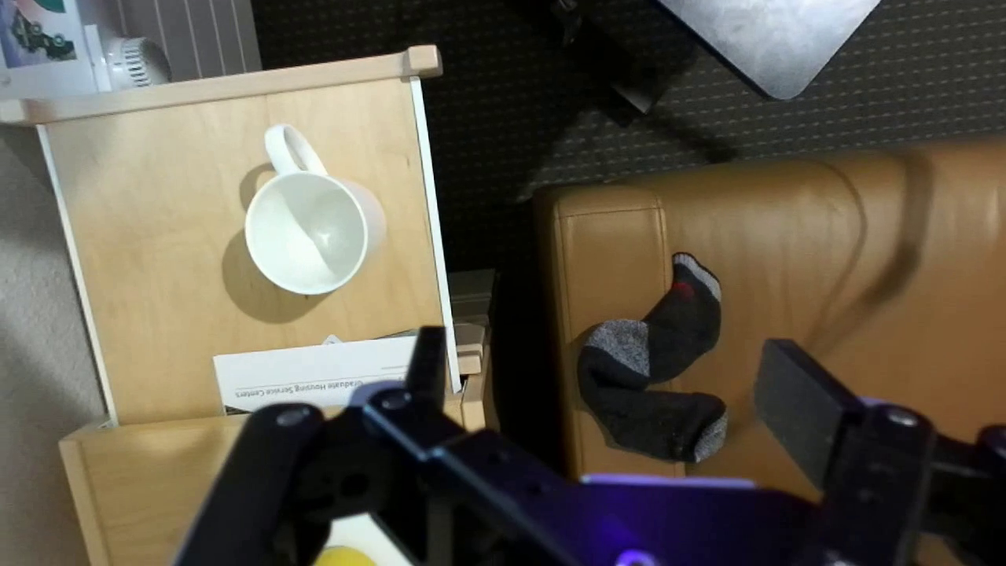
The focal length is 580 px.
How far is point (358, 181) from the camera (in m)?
0.529
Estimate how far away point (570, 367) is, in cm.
55.5
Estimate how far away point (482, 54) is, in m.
1.172
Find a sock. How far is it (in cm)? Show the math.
Location: (637, 352)
Opposite edges: (579, 362), (699, 356)
Size in pixels = √((699 - 579)² + (362 - 356)²) = 120 px
Actual size ≈ 11.6 cm
Distance from the camera = focal length · actual size / size in pixels = 580 · 11.6 / 120 = 56.1 cm
